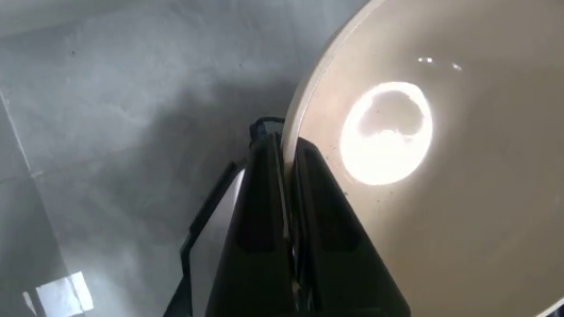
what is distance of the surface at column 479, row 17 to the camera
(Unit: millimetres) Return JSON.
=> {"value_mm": 146}
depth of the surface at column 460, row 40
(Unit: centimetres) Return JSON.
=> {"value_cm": 15.4}
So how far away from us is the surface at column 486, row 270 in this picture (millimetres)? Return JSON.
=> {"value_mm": 161}
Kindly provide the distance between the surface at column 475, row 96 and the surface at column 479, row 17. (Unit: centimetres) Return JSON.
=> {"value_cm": 3.8}
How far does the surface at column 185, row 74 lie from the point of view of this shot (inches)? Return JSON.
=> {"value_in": 25.8}
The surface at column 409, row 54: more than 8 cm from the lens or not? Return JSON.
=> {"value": true}
